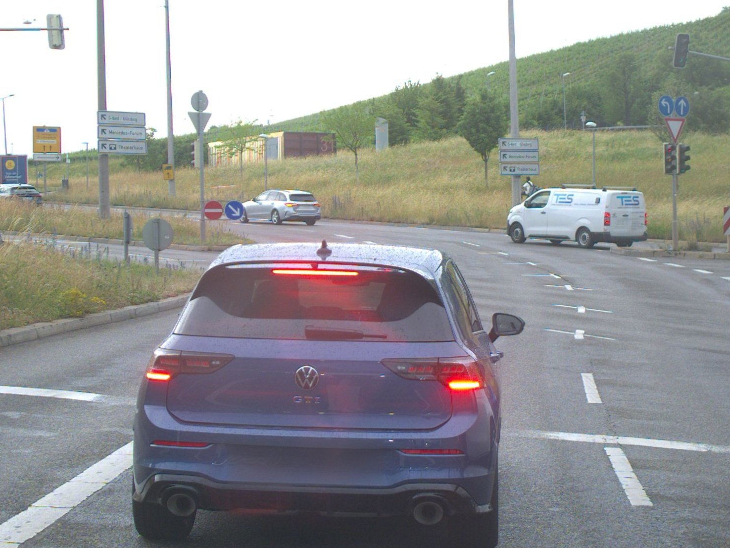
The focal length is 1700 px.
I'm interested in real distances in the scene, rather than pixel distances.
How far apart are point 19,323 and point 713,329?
10261 millimetres

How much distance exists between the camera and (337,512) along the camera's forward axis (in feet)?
24.6

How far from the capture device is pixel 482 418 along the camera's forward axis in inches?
299

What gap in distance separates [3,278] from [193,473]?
576 inches

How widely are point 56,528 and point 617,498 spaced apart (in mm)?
3363

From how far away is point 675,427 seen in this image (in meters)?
13.7

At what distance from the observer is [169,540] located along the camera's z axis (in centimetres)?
806

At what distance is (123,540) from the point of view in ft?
24.8

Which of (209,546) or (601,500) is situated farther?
(601,500)

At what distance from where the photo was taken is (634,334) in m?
23.9

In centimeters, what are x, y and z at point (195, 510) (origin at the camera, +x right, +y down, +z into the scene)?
(-76, 105, 757)

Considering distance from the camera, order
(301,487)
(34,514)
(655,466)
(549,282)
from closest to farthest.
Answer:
(301,487) < (34,514) < (655,466) < (549,282)

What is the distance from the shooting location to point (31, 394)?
582 inches

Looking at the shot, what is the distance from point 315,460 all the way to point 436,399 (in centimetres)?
60

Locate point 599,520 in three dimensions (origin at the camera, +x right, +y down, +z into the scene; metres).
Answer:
(1.27, 1.33, 9.19)

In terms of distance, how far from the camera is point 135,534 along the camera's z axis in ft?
25.0

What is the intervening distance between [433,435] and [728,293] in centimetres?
2532

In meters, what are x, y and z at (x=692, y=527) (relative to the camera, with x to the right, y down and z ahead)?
(1.72, 1.32, 8.91)

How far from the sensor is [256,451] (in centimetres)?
749

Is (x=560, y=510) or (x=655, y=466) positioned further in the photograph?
(x=655, y=466)

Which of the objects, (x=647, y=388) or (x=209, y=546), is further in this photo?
(x=647, y=388)

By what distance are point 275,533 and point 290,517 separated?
33.7 inches

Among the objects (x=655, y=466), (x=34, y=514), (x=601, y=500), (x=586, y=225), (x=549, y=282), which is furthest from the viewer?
(x=586, y=225)
